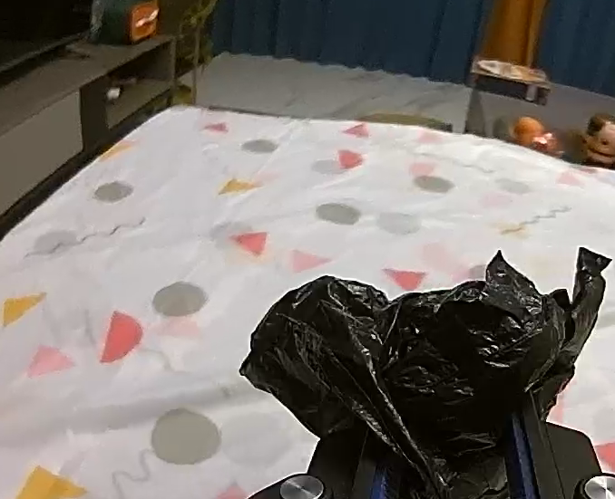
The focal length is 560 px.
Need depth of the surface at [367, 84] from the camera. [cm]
289

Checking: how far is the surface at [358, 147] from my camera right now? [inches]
20

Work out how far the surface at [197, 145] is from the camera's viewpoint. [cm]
49

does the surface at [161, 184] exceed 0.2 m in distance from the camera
Yes

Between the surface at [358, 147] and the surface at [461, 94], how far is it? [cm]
259

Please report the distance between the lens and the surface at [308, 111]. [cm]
245

